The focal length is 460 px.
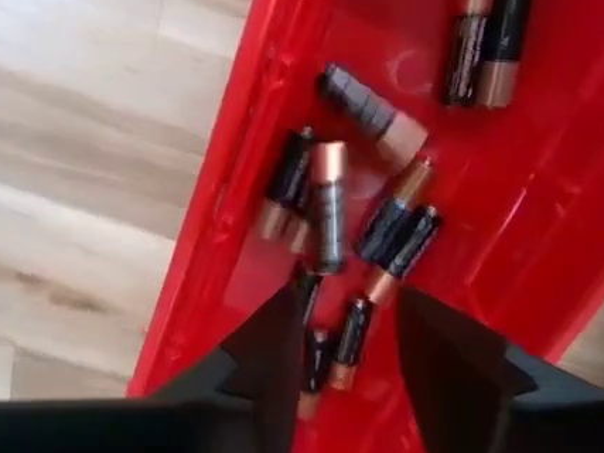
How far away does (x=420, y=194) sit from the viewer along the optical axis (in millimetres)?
195

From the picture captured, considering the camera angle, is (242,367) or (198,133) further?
(198,133)

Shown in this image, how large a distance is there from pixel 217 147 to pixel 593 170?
9.7 centimetres

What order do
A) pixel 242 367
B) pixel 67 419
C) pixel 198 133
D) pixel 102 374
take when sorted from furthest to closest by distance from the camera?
pixel 102 374 > pixel 198 133 > pixel 242 367 > pixel 67 419

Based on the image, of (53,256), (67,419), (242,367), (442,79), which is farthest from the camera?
(53,256)

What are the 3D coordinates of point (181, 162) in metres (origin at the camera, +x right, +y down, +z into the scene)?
(-0.053, -0.029, 0.206)

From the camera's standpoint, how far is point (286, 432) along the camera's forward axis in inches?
3.04

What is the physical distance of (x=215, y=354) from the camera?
0.071 m

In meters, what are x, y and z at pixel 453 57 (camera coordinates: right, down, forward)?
(0.057, -0.064, 0.171)

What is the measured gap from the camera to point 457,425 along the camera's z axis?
0.071 metres

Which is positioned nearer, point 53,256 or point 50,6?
point 50,6

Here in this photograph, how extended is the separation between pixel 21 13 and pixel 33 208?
86 mm

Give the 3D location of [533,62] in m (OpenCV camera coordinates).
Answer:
(0.086, -0.060, 0.167)

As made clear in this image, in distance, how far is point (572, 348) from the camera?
0.222m

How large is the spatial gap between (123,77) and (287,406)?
0.548ft

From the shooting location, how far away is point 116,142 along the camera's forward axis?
0.675 ft

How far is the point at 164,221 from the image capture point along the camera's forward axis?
218 millimetres

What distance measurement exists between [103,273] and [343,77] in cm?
15.0

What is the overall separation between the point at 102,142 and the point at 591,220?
0.623 feet

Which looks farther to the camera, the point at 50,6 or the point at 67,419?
the point at 50,6

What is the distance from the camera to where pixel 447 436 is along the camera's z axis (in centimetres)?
7.5

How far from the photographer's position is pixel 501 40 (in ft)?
0.534

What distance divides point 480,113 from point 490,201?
4.0 centimetres
